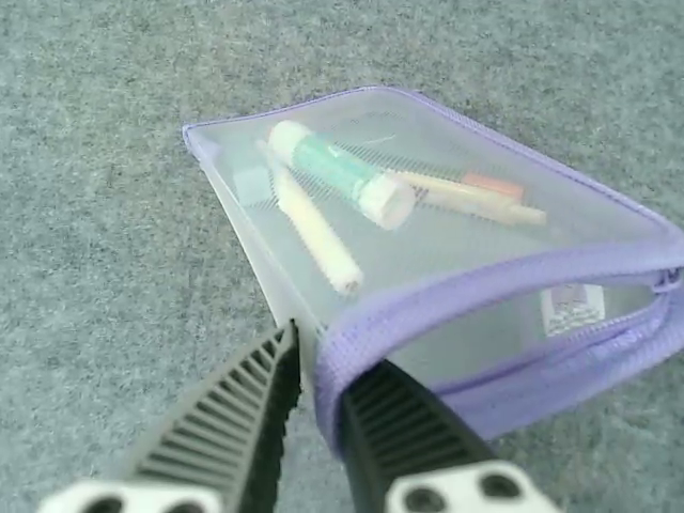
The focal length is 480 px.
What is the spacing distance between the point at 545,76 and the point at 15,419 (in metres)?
0.35

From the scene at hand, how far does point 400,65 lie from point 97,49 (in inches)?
7.19

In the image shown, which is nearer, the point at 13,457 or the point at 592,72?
the point at 13,457

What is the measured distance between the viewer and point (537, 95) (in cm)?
29.7

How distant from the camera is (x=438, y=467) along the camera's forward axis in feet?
0.27

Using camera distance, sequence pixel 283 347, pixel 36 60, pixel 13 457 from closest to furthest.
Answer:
pixel 283 347 < pixel 13 457 < pixel 36 60

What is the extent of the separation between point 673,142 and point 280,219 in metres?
0.26

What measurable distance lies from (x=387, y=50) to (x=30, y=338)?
0.26 meters

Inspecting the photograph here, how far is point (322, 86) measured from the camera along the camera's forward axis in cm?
29.2

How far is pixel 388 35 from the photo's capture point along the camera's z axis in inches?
11.87

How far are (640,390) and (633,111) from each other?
0.546 feet

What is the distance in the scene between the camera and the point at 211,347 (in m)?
0.26

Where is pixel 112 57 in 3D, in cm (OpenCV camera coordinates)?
(-13.6, -12.0, 29.0)

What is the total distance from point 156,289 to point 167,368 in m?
0.04

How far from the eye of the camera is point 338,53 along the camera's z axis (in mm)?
297

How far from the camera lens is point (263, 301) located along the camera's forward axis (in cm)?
26.2

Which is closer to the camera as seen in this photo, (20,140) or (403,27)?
(20,140)

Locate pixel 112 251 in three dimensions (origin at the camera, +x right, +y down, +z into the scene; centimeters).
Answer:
(-12.4, -0.3, 26.4)

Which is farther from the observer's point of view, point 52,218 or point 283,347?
point 52,218

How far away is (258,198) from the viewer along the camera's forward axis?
0.20 metres

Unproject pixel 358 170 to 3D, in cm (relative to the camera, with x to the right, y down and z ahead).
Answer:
(0.8, -3.7, 20.5)

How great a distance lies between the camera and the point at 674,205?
0.28 meters

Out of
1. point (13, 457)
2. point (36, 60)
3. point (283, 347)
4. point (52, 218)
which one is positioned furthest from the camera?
point (36, 60)
